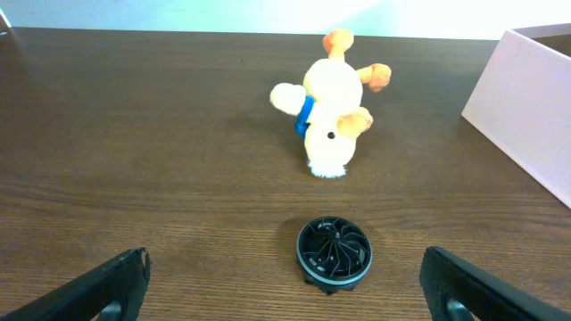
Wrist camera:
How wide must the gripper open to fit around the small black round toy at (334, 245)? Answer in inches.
2.0
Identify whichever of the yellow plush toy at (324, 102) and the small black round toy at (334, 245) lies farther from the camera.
yellow plush toy
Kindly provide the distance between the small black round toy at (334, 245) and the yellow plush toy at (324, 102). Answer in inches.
5.4
